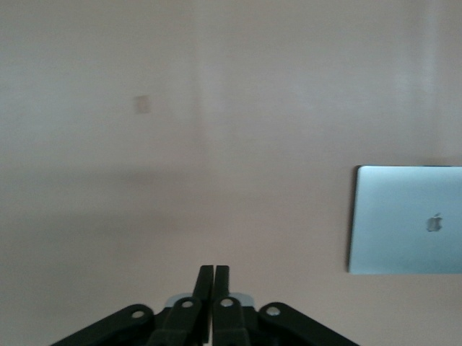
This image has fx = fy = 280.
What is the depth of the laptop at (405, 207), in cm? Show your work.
Physical span ≈ 20.9 cm
Endpoints: (405, 166), (405, 273)
Apparent span = 273 - 166 = 107 px
Distance from the camera = focal length * physical span / apparent span = 280 * 20.9 / 107 = 54.7 cm
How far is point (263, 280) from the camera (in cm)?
53.3
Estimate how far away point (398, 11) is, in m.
0.465
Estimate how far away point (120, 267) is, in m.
0.518
